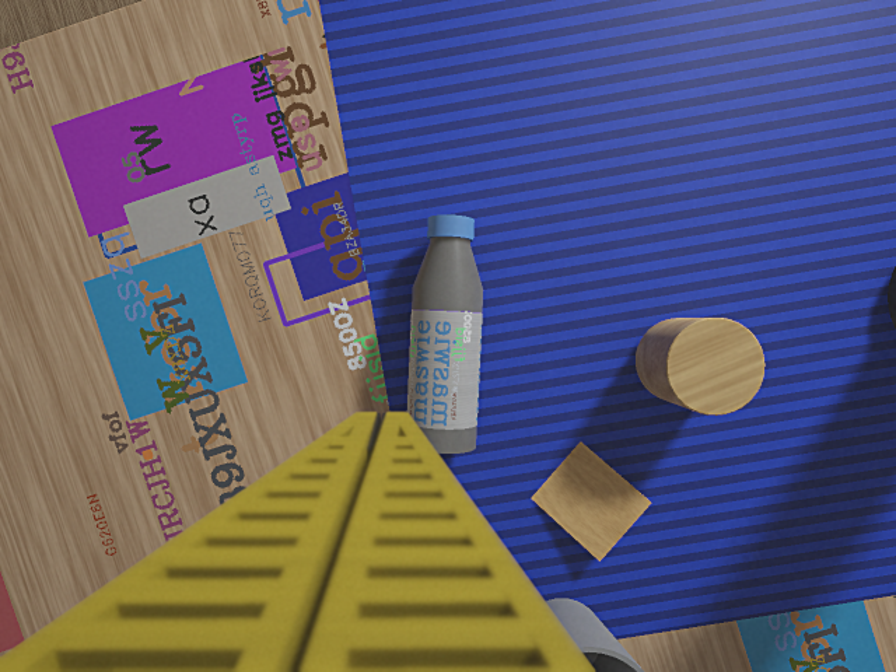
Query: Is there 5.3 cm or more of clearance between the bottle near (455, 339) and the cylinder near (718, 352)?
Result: Yes.
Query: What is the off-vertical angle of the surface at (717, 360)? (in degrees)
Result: 90°.
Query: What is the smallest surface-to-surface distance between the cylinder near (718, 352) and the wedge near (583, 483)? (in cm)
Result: 5.7 cm.
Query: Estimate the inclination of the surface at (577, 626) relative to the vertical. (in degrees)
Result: 9°.
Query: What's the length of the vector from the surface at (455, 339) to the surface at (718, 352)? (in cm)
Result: 15.5 cm.
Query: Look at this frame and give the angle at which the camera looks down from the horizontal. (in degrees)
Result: 88°.
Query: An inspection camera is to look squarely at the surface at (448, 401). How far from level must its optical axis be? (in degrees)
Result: 80°.
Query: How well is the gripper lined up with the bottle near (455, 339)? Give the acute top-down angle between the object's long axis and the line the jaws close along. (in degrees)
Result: 88°.
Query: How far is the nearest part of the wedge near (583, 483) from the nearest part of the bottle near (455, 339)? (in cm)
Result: 6.0 cm.
